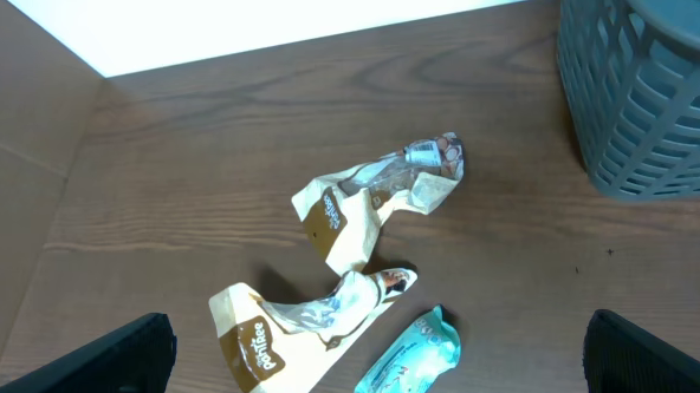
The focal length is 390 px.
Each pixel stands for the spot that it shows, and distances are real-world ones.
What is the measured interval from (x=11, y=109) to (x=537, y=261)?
77.6 centimetres

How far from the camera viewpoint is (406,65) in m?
0.554

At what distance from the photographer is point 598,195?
41.0 cm

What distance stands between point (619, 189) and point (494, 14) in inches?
12.23

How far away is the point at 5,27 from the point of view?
59.8cm

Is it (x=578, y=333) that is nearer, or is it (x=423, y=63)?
(x=578, y=333)

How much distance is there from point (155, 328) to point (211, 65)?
0.674 metres

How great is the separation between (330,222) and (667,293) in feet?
1.128

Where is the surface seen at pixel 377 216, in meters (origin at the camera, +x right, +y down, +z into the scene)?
(0.033, 0.024, 0.452)

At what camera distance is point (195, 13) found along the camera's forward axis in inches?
23.71

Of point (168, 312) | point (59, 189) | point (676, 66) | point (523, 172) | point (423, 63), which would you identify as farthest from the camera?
point (59, 189)

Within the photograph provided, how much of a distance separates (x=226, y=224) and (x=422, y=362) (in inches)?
12.67

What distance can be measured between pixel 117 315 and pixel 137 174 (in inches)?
8.82

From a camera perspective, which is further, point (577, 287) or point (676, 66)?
point (577, 287)

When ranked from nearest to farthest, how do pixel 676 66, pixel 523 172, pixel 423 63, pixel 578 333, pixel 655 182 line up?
pixel 676 66 < pixel 655 182 < pixel 578 333 < pixel 523 172 < pixel 423 63

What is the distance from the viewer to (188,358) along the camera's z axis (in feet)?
1.551

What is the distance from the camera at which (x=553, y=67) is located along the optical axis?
0.485 metres

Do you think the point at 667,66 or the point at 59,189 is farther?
the point at 59,189

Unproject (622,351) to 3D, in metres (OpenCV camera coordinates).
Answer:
(0.055, 0.031, 0.076)

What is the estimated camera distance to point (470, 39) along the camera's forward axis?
1.770 ft

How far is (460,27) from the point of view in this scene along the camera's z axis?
0.553 m

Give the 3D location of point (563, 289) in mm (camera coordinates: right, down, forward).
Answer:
(217, 95, 384)

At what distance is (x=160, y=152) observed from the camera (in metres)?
0.628
